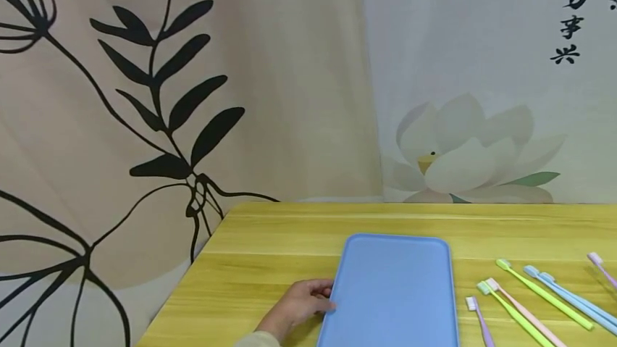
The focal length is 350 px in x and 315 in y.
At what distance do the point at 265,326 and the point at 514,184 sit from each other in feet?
2.106

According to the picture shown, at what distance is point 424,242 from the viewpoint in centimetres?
72.3

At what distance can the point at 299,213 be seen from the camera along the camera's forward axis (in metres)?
0.881

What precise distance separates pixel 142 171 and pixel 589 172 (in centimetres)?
90.2

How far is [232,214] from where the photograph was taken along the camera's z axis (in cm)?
90.8

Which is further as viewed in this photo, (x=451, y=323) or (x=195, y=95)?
(x=195, y=95)

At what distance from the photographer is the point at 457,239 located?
72.0cm

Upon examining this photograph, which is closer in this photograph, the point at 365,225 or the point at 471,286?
the point at 471,286

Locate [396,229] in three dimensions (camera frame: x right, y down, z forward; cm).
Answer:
(20.0, 14.1, 77.7)

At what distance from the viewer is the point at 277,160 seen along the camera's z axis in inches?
33.52

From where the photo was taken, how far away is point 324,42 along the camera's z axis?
2.105 ft

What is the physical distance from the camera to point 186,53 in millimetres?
695

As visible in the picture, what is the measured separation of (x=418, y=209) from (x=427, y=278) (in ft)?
0.759

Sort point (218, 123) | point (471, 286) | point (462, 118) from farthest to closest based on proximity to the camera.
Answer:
1. point (218, 123)
2. point (462, 118)
3. point (471, 286)

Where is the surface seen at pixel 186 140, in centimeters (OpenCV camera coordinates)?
(-25.1, -7.9, 77.4)

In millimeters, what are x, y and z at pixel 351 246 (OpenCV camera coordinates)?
(94, 170, 739)

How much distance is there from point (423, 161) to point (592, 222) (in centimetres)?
40.4

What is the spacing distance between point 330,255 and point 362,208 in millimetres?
174

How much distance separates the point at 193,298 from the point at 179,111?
1.303 ft

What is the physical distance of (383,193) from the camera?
33.73 inches

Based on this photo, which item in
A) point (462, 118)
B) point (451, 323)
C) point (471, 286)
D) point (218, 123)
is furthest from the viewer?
point (218, 123)

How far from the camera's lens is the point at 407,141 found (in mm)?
747
